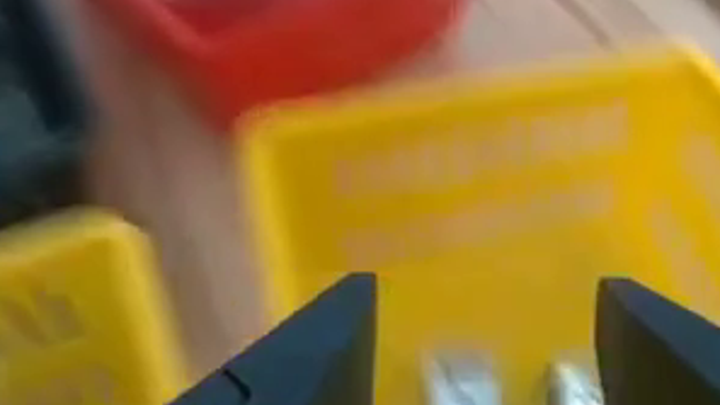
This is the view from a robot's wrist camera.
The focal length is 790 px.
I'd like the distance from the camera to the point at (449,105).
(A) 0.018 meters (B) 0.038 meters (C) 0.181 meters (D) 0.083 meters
C

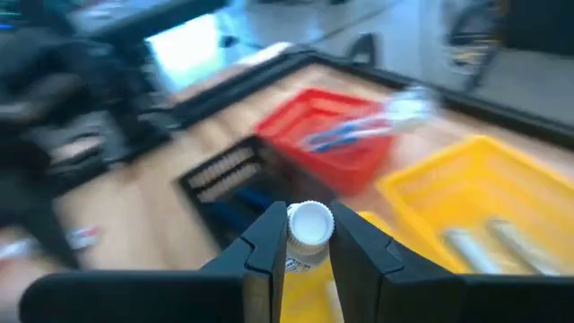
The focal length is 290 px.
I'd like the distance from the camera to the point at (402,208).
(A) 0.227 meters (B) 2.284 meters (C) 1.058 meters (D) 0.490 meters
A

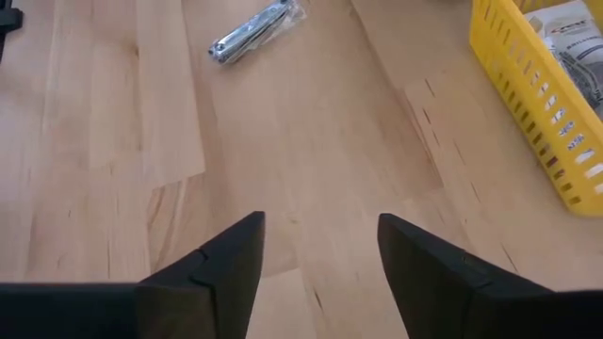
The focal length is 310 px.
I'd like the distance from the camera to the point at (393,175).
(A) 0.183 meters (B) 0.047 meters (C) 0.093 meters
A

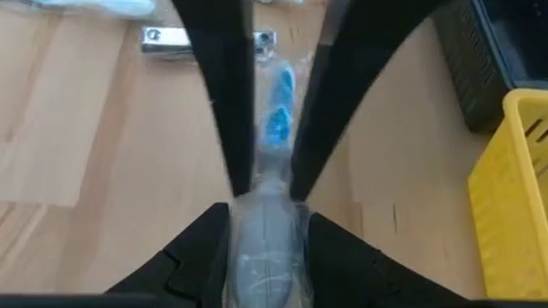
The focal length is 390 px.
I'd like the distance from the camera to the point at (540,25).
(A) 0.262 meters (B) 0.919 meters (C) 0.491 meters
A

